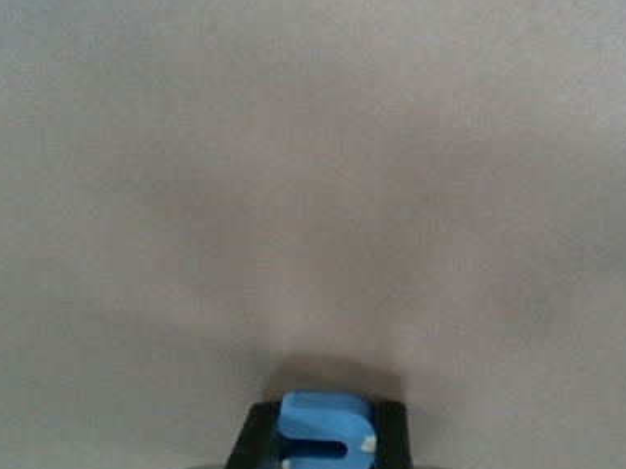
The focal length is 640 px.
The scene depth at pixel [334, 460] is 0.151 metres.
Judging by eye, pixel [585, 268] is 0.138 metres from the camera.
Along the camera's viewing axis, pixel [234, 113] is 0.140 metres out.
Relative to the camera, pixel [164, 136] sits at a depth of 0.144 metres.
The range from the camera to pixel [22, 58] is 0.144 metres.
The estimated depth of pixel [298, 368] from the camera is 0.156 metres.
The distance between the lens and pixel [242, 357] is 0.157 metres.
